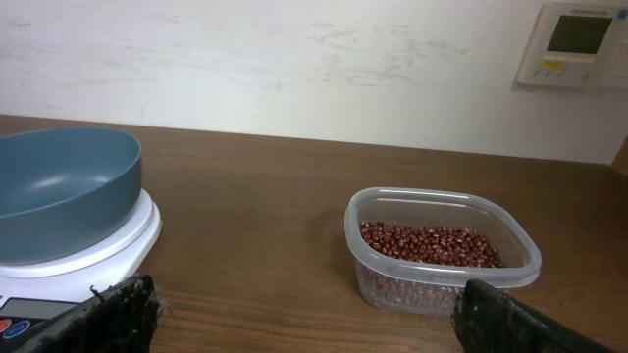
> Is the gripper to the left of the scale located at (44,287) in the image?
No
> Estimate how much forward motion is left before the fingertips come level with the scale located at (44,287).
127 mm
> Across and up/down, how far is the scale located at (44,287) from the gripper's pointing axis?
Left 223 mm, then down 123 mm
